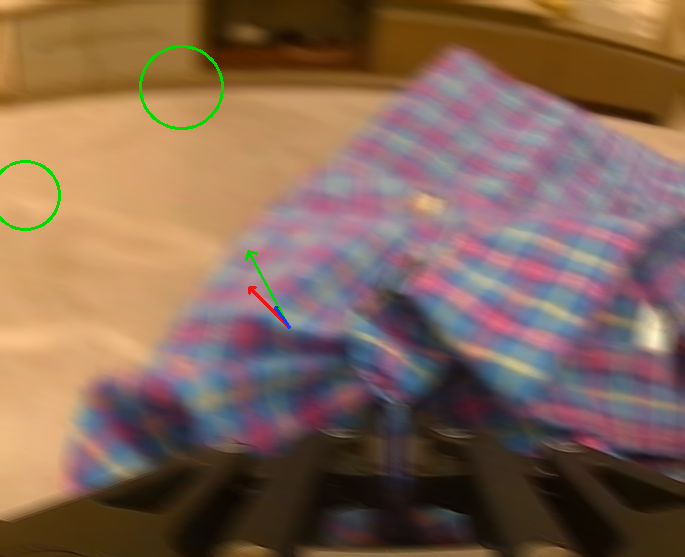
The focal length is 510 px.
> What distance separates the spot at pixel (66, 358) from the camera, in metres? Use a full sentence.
The spot at pixel (66, 358) is at a depth of 0.23 m.
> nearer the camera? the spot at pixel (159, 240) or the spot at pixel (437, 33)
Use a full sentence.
Between the spot at pixel (437, 33) and the spot at pixel (159, 240), the nearer to the camera turns out to be the spot at pixel (159, 240).
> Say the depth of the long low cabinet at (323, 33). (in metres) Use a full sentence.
The long low cabinet at (323, 33) has a depth from the camera of 1.57 m.
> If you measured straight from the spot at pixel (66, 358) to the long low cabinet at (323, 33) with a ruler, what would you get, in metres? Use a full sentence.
The distance from the spot at pixel (66, 358) to the long low cabinet at (323, 33) is 1.58 m.
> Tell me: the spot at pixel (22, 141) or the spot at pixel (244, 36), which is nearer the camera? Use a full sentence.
Of the spot at pixel (22, 141) and the spot at pixel (244, 36), the camera is closer to the spot at pixel (22, 141).
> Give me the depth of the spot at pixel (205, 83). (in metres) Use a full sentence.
The spot at pixel (205, 83) is at a depth of 1.39 m.
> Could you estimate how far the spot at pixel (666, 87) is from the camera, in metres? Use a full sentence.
The range from the camera to the spot at pixel (666, 87) is 1.47 m.
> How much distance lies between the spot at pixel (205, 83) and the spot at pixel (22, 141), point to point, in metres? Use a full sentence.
Measured in 3D, the distance from the spot at pixel (205, 83) to the spot at pixel (22, 141) is 1.07 m.
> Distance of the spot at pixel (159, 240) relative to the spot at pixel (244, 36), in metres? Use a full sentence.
Measured point to point, the spot at pixel (244, 36) and the spot at pixel (159, 240) are 1.34 m apart.
